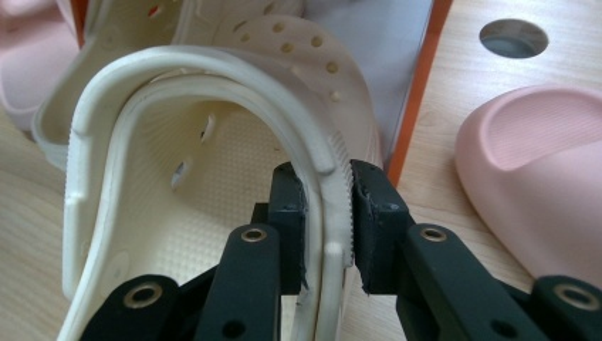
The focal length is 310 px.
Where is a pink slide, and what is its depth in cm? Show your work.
Pixel: (530, 141)
Edges: (528, 87), (528, 270)
Apparent span = 270 - 87 = 183 px
Physical span ~ 10.1 cm
Distance = focal length * physical span / apparent span = 310 * 10.1 / 183 = 17.1 cm
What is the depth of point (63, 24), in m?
0.304
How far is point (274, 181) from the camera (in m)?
0.092
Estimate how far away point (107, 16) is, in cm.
21.3
